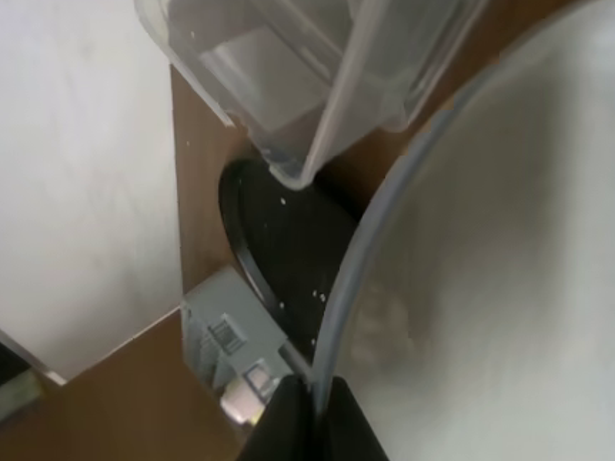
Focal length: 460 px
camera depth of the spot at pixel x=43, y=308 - 33 in
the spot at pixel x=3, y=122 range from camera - 19 in
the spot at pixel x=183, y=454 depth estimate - 45 in
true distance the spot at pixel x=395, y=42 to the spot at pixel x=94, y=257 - 28 in
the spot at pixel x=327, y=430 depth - 3 in
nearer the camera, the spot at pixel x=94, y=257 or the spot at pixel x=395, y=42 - the spot at pixel x=395, y=42
